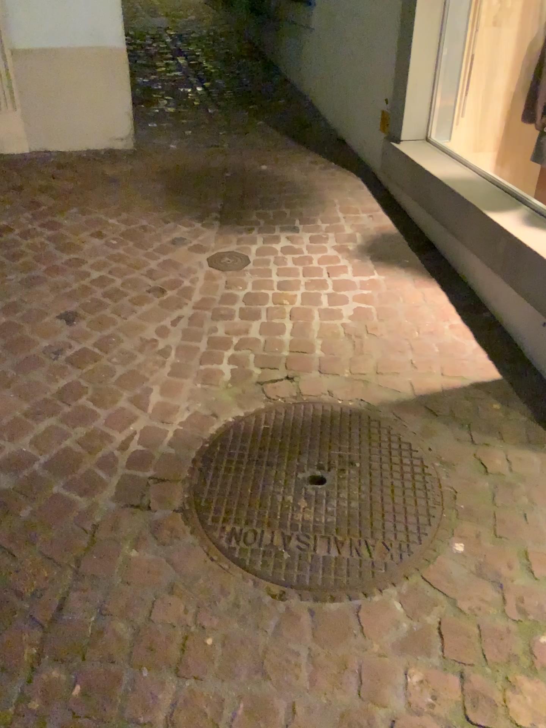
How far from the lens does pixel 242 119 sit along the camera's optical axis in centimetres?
462

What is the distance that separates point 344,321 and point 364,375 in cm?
33

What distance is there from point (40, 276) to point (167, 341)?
0.70m

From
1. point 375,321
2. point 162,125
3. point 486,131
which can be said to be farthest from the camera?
point 162,125

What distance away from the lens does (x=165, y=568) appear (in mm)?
1464

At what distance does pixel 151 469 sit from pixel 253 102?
405cm

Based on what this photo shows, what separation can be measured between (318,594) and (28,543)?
2.38 feet

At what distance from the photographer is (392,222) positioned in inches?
121

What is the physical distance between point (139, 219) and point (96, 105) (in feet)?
3.51

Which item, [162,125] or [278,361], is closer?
[278,361]

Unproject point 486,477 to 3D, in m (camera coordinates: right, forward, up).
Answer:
(0.60, 1.69, -0.34)

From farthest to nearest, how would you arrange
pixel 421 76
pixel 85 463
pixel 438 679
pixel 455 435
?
1. pixel 421 76
2. pixel 455 435
3. pixel 85 463
4. pixel 438 679

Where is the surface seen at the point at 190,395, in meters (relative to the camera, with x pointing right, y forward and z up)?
(-0.27, 1.99, -0.13)

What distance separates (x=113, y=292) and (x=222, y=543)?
4.22 feet

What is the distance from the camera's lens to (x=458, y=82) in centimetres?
306

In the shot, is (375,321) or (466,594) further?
(375,321)

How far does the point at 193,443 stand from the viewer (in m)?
1.82

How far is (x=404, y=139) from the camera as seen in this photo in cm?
315

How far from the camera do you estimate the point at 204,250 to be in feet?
9.20

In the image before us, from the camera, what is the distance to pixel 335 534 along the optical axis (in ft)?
5.10

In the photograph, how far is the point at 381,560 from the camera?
1.49 m

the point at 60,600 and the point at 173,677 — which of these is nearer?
the point at 173,677

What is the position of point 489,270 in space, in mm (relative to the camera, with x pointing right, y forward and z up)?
(829, 2307, 328)
